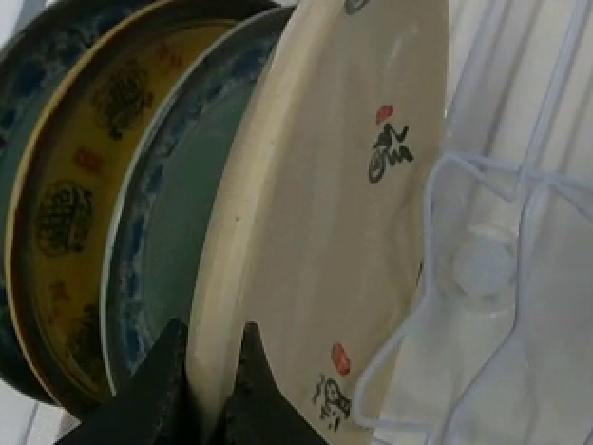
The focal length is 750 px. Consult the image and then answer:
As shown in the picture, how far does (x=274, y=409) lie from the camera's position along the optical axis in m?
0.10

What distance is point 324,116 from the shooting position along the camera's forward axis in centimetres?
16.8

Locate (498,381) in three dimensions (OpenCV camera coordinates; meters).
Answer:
(0.078, 0.061, 0.291)

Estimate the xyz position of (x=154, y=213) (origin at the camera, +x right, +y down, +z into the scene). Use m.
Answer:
(-0.036, -0.002, 0.190)

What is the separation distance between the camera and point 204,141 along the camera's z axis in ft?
0.65

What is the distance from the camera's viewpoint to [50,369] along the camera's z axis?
21.2cm

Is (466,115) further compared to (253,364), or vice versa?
(466,115)

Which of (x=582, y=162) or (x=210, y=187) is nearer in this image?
(x=210, y=187)

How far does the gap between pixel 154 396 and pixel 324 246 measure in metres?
0.09

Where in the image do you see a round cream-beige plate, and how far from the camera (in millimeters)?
(329, 172), 177 millimeters

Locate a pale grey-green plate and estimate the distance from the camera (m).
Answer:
(173,200), 0.194 m

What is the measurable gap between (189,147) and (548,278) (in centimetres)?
16.4

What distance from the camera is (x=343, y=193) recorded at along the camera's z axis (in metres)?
0.19

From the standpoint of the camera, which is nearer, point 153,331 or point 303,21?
point 303,21

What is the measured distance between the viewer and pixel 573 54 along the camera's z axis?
1.005ft

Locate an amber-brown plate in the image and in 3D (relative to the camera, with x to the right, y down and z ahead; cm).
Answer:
(69, 200), at (-6.7, -0.6, 21.6)

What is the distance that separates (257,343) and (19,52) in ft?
0.42

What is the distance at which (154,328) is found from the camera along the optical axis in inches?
7.68

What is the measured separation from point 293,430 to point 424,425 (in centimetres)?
21.9

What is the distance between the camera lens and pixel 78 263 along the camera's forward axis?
22.2 centimetres
